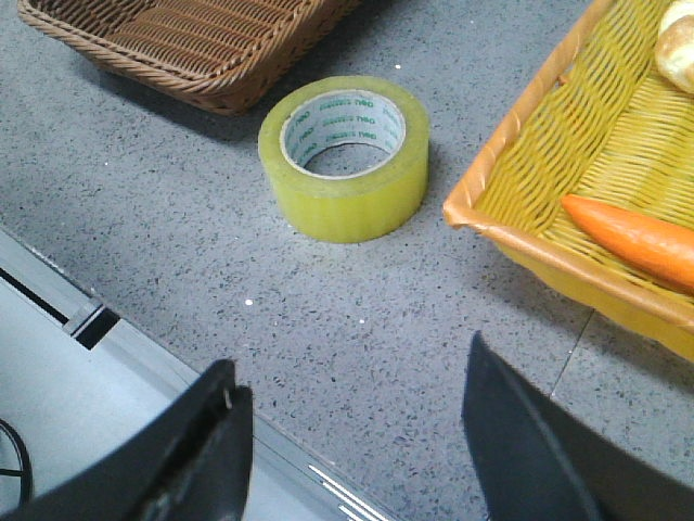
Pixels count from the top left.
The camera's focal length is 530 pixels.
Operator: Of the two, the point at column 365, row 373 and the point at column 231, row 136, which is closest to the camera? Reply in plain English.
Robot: the point at column 365, row 373
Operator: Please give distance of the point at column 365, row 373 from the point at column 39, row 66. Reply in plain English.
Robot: About 17.1 in apart.
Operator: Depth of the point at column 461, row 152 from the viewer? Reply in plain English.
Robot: Estimated at 15.3 in.
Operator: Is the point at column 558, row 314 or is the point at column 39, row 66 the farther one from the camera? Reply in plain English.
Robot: The more distant is the point at column 39, row 66.
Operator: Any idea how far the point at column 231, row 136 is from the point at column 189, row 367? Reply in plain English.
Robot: Close to 7.5 in.
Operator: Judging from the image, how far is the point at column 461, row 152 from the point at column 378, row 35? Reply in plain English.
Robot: My estimate is 6.2 in.
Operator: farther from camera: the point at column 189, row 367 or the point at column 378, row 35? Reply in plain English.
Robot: The point at column 378, row 35 sits farther back.
